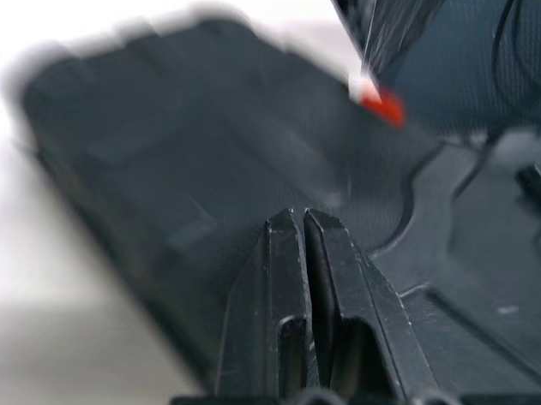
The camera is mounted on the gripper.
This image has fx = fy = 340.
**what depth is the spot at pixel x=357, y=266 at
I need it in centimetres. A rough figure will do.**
7 centimetres

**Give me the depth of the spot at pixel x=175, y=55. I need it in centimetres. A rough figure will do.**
16 centimetres

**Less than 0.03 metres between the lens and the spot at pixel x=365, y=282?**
no

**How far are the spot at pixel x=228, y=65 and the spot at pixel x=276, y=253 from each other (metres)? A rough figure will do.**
0.12 metres

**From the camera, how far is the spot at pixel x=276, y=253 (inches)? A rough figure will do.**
3 inches

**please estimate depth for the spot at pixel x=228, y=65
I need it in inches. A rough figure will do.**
6 inches

